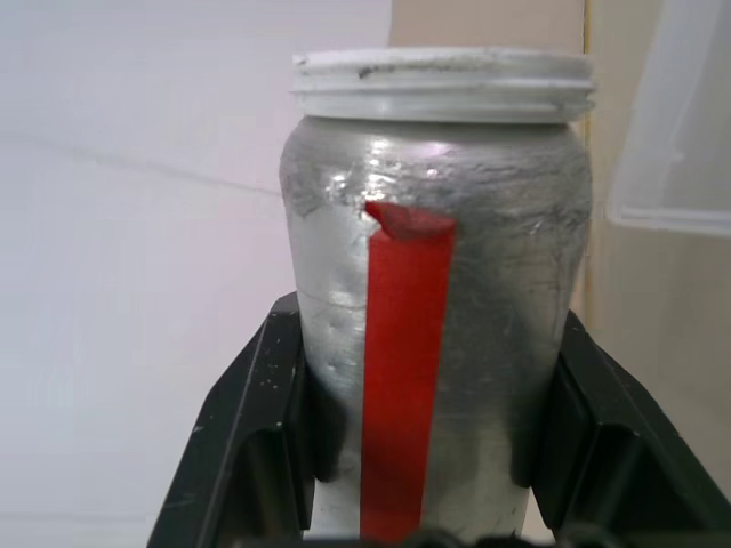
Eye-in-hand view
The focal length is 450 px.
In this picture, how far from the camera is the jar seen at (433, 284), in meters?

The camera is 0.056 m from the jar seen at (433, 284).

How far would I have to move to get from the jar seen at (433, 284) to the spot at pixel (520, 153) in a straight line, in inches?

My estimate is 0.8 in.

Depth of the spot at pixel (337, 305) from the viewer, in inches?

Approximately 2.4 in.

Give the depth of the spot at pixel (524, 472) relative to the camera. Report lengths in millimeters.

It's 74 mm away.

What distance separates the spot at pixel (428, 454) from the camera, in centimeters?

Close to 6.5 cm.

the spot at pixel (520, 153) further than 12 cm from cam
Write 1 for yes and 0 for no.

0

